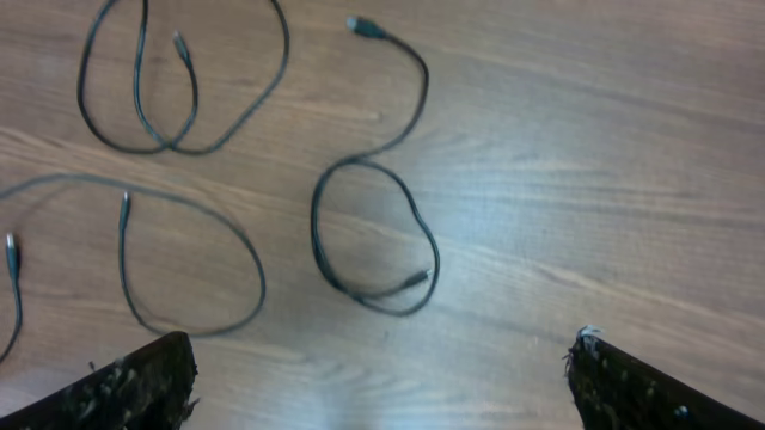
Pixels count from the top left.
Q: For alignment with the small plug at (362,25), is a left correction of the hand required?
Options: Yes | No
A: Yes
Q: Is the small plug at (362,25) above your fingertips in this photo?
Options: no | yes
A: yes
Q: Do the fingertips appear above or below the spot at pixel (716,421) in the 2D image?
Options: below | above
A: above
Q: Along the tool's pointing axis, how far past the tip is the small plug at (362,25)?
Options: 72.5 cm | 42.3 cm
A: 42.3 cm
